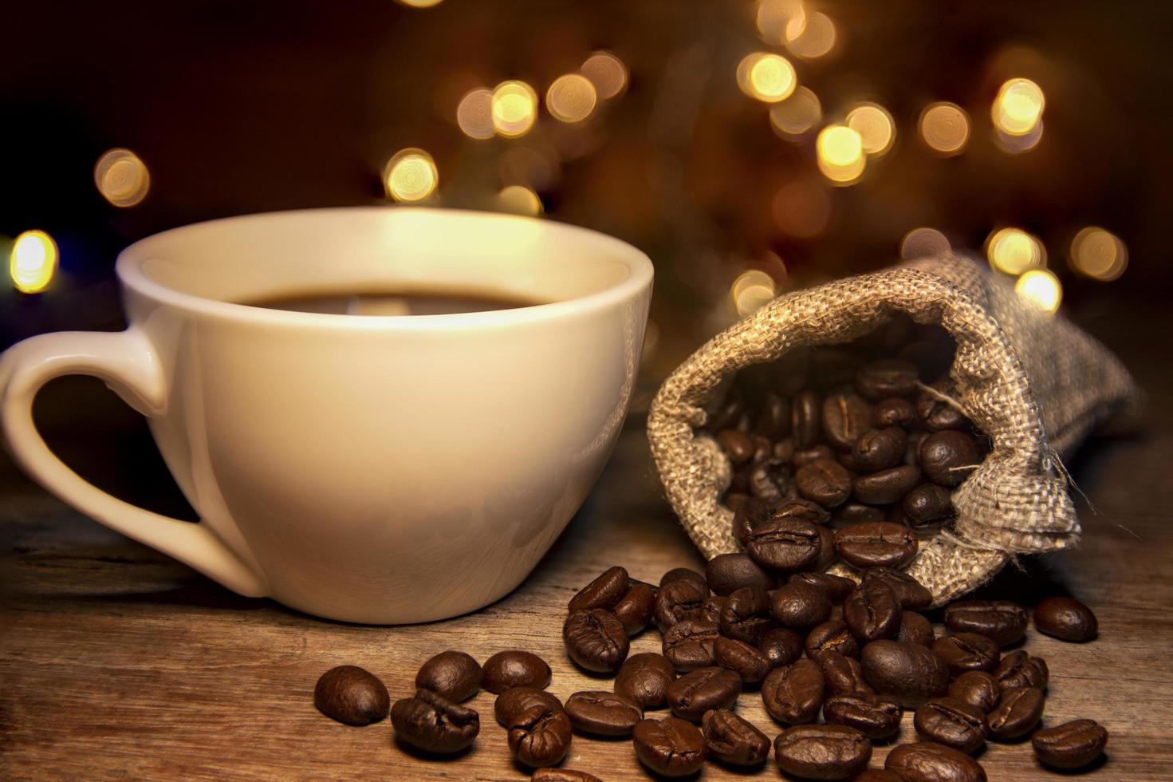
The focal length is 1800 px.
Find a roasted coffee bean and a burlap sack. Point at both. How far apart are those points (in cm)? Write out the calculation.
Roasted coffee bean: at (822, 752), depth ≈ 25.3 cm
Burlap sack: at (989, 381), depth ≈ 29.1 cm
Gap across the image ≈ 6.1 cm
Depth gap = 29.1 - 25.3 = 3.8 cm
Straight-line distance = sqrt(gap across the image^2 + depth gap^2) = sqrt(6.1^2 + 3.8^2) = 7.2 cm
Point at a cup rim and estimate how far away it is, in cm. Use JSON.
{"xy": [410, 323], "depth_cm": 25.6}
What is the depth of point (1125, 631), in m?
0.299
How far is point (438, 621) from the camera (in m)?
0.294
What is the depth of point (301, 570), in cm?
28.1
